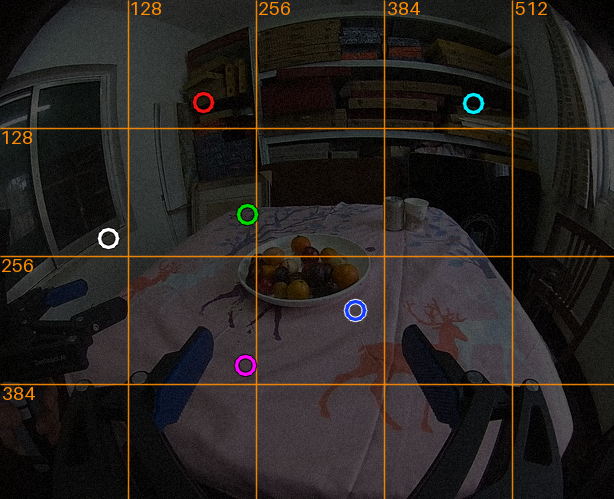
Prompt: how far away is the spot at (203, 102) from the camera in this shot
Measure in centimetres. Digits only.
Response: 134.6

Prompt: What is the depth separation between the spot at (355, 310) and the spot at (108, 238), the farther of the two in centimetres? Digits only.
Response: 66.9

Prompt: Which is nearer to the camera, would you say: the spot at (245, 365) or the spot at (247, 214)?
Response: spot at (245, 365)

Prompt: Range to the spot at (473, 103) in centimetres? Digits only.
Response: 109.7

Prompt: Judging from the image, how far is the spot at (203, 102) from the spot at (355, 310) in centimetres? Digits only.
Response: 181.5

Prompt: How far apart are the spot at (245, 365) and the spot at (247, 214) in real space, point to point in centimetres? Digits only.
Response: 68.7

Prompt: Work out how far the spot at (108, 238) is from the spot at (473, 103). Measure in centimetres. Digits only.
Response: 259.8

